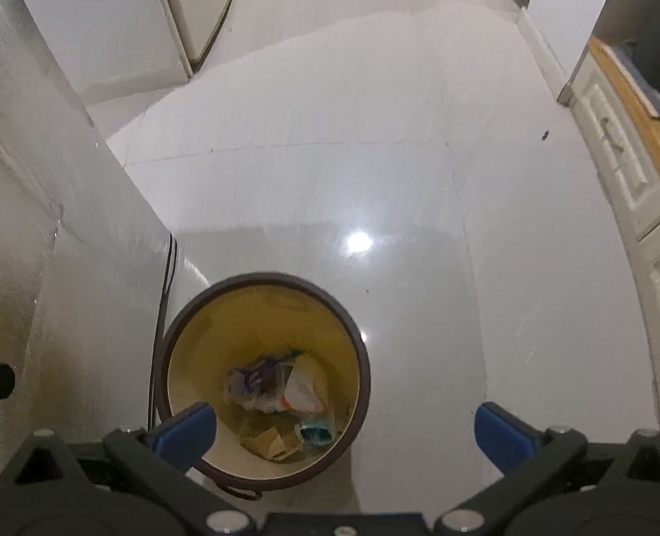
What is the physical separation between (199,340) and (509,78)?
1.077 meters

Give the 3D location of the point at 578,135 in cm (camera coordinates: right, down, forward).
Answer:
(66.7, -38.1, 90.2)

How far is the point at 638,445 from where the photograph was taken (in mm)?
66

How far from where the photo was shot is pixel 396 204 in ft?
2.691

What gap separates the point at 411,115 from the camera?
3.064 ft

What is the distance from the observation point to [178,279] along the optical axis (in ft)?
2.541

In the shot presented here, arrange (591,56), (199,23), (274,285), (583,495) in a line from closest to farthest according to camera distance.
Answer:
(583,495) → (274,285) → (591,56) → (199,23)

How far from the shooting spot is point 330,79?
3.306 feet

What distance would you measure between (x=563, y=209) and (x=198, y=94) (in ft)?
3.261

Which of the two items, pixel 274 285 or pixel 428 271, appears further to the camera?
pixel 428 271

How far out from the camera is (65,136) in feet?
1.343

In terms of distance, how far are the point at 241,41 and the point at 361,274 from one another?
0.904 metres

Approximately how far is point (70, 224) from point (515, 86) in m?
1.121

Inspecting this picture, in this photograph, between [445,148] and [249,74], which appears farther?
[249,74]

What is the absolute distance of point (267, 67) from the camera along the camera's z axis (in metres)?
1.049

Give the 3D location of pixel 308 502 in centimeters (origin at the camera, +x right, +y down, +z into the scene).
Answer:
(-3.9, 38.8, 58.7)

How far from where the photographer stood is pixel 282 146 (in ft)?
2.976
